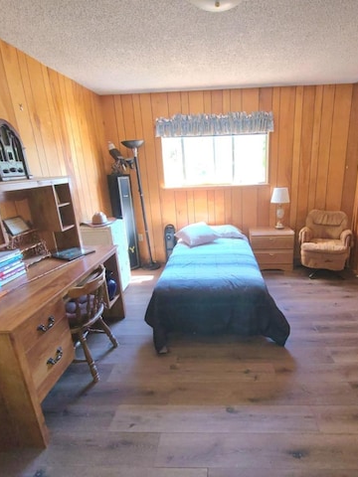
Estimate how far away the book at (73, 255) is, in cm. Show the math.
Edge pixels: (54, 258), (91, 248)
True size: about 33.5 cm
Size in the image = sqrt((91 - 54)^2 + (258 - 248)^2) = 38 px
Focal length: about 250 px
Distance = focal length * true size / size in the image = 250 * 33.5 / 38 = 220.4 cm
